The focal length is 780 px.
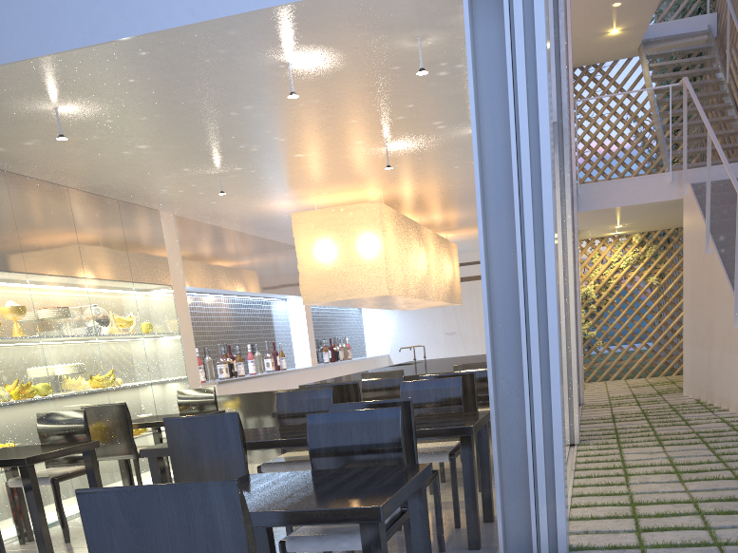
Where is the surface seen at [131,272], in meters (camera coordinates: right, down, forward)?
(-1.04, 0.00, 3.72)

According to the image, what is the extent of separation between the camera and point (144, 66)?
2.22 m

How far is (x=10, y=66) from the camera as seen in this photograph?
2.13 meters

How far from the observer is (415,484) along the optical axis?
1.24 meters

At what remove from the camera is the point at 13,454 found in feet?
7.71

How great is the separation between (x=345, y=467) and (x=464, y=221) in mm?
4069

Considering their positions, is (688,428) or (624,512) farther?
(688,428)

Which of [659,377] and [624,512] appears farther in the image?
[659,377]

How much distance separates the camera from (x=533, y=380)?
1.75 metres

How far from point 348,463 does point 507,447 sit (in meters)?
0.49

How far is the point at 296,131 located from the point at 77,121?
688mm

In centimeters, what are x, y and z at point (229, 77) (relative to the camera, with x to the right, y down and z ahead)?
(-36, -47, 235)

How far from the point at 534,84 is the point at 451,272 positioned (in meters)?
4.01

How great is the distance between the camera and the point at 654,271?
7.22 meters

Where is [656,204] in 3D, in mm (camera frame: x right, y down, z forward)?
(1892, -443, 5549)

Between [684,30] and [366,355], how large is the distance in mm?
3609

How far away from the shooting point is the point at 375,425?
1501 mm

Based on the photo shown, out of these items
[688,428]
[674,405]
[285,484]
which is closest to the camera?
[285,484]

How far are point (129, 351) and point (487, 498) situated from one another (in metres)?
1.98

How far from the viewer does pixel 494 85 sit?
6.18 ft

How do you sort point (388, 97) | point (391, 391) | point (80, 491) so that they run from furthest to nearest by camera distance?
point (391, 391) → point (388, 97) → point (80, 491)

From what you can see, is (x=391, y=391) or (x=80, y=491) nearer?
(x=80, y=491)

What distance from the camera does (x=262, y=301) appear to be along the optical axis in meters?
5.44
